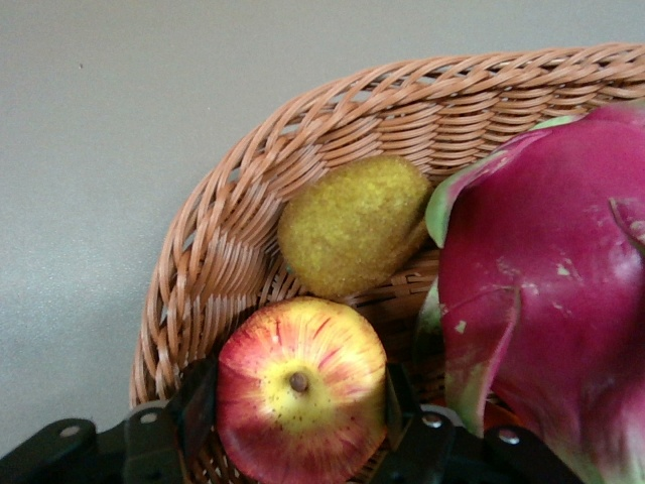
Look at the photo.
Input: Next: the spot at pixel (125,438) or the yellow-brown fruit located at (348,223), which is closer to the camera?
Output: the spot at pixel (125,438)
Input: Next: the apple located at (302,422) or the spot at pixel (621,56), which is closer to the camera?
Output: the apple located at (302,422)
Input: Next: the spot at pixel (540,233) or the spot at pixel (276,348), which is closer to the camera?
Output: the spot at pixel (540,233)
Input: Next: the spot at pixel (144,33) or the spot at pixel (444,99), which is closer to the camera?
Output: the spot at pixel (444,99)
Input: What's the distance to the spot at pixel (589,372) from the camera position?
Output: 4.4in
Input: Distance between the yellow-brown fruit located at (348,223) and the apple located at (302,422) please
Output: 2.8in
